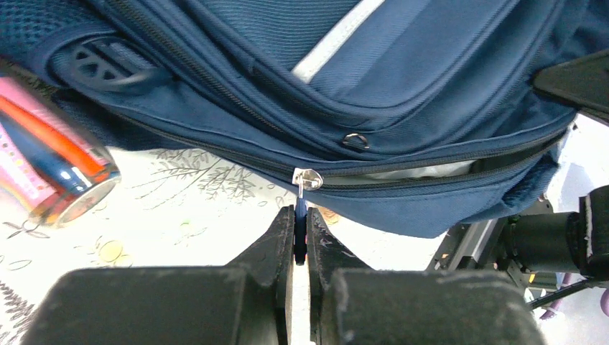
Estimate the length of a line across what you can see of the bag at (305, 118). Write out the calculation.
True span ~ 28.3 cm
Edges: (77, 118), (574, 118)
Apparent span = 574 - 77 = 497 px
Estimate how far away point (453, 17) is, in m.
0.160
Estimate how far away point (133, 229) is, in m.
0.190
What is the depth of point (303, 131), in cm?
15.1
